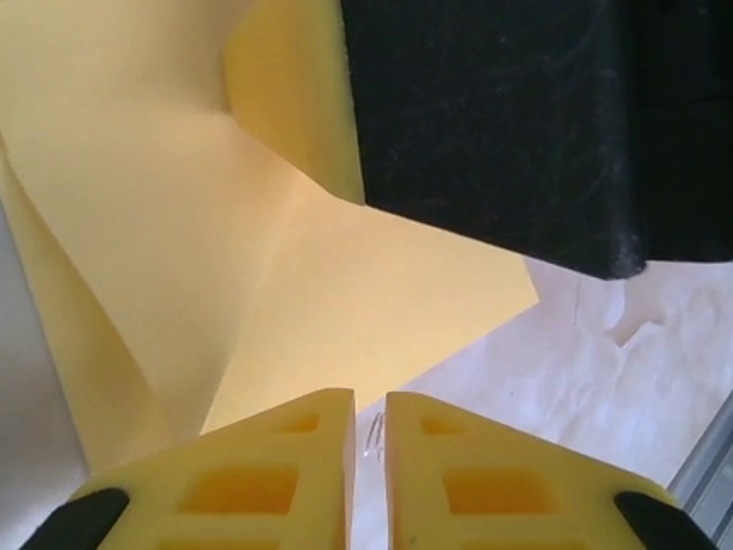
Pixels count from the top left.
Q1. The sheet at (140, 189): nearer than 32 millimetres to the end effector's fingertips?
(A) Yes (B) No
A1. B

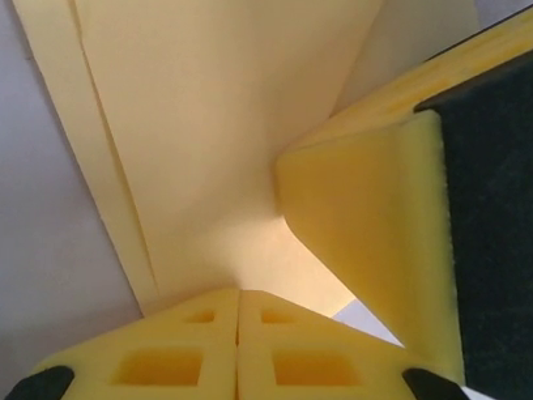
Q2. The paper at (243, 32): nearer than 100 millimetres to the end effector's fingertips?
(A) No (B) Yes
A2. B

